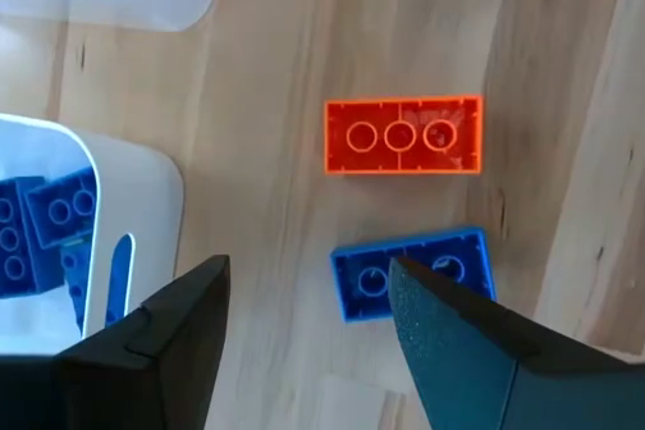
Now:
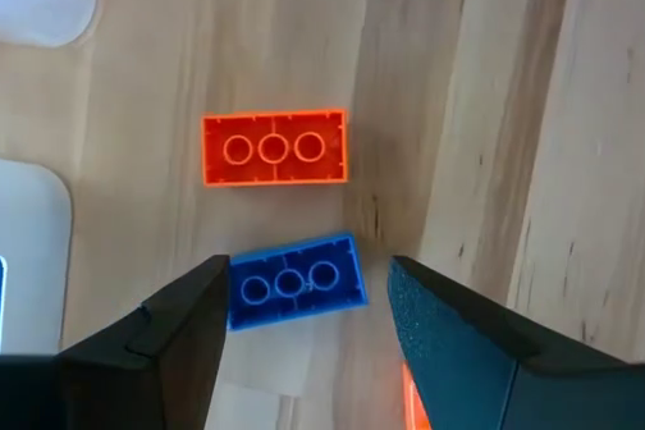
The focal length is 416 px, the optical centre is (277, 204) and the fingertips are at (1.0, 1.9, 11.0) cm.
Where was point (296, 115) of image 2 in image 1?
[426, 102]
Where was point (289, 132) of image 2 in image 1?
[418, 119]
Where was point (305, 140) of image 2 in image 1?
[435, 128]
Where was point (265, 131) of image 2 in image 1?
[392, 117]
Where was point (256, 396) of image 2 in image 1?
[361, 390]
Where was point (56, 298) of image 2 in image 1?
[168, 278]
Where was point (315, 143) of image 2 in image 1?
[446, 132]
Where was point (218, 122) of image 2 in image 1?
[341, 107]
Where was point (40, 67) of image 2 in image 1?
[158, 51]
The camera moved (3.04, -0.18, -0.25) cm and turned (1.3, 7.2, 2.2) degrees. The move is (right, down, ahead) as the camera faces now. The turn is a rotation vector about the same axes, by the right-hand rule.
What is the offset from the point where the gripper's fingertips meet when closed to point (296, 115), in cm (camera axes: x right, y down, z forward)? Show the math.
Match in image 1: (426, 102)
Lens distortion: small
With the camera's turn undone = (426, 102) rotated by (-1.3, -7.2, -2.2) degrees = (365, 111)
Shift in x = 365 - 296 = 69 px
Pixels from centre = 365 - 277 = 88 px
Depth = (focal length * move right - pixels from centre * move ahead) / shift = (416 * 3.04 - 88 * (-0.25)) / 69 = (1264.64 - (-22)) / 69 = 1286.64 / 69 = 18.6 cm
Right of the camera = (x - centre x) * depth / focal length = (296 - 277) * 18.6 / 416 = 0.8 cm
Down from the camera = (y - centre y) * depth / focal length = (115 - 204) * 18.6 / 416 = -4.0 cm
From the fingertips = (right, down, depth) - fingertips = (0.8, -4.0, 18.6) - (1.0, 1.9, 11.0) = (-0.2, -5.9, 7.6) cm
If I closed now, would that point be between the fingertips? no
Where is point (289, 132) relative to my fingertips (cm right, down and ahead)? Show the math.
Match in image 1: (418, 119)
Lens distortion: small
With the camera's turn undone = (418, 119) rotated by (-1.3, -7.2, -2.2) degrees = (358, 127)
Shift in x = 358 - 289 = 69 px
Pixels from centre = 358 - 277 = 81 px
Depth = (focal length * move right - pixels from centre * move ahead) / shift = (416 * 3.04 - 81 * (-0.25)) / 69 = (1264.64 - (-20.25)) / 69 = 1284.89 / 69 = 18.6 cm
Right of the camera = (x - centre x) * depth / focal length = (289 - 277) * 18.6 / 416 = 0.5 cm
Down from the camera = (y - centre y) * depth / focal length = (132 - 204) * 18.6 / 416 = -3.2 cm
From the fingertips = (right, down, depth) - fingertips = (0.5, -3.2, 18.6) - (1.0, 1.9, 11.0) = (-0.5, -5.1, 7.6) cm
If I closed now, would that point be between the fingertips? no
